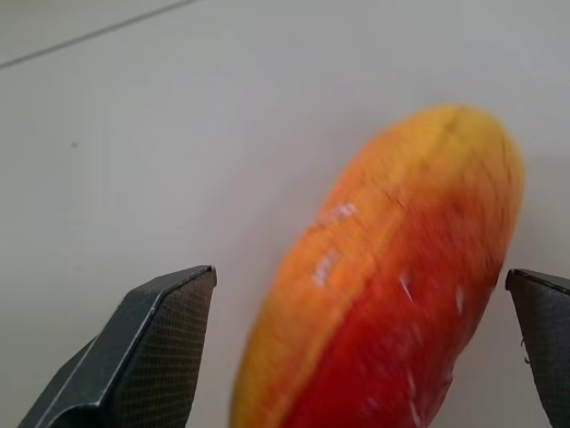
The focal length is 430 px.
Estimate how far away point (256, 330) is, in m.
0.085
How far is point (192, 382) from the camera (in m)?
0.086
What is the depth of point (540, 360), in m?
0.085
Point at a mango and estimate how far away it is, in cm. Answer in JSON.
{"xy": [385, 313], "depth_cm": 7.8}
